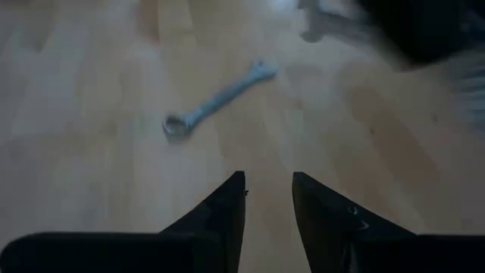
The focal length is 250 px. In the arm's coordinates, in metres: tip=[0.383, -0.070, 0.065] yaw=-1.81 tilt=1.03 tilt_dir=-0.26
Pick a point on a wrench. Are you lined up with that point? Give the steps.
Wrench: at (179, 124)
Spot straight below the gripper: (257, 231)
Gap right in the image ≈ -0.066 m
Gap up in the image ≈ 0.090 m
Image right, in the arm's axes = (cos(yaw), sin(yaw)) = (cos(-1.81), sin(-1.81)) = (-0.237, -0.972)
Image up, in the arm's axes = (-sin(yaw), cos(yaw)) = (0.972, -0.237)
Move = gap right × image right + gap up × image up = -0.066 × (-0.237, -0.972) + 0.090 × (0.972, -0.237) = (0.103, 0.043) m
New position = tip + move = (0.383, -0.070) + (0.103, 0.043) = (0.486, -0.027) m
Length of the move = √(0.103² + 0.043²) = 0.112 m
Lined up (within 0.02 m)? 0.112 ≥ 0.02, so no
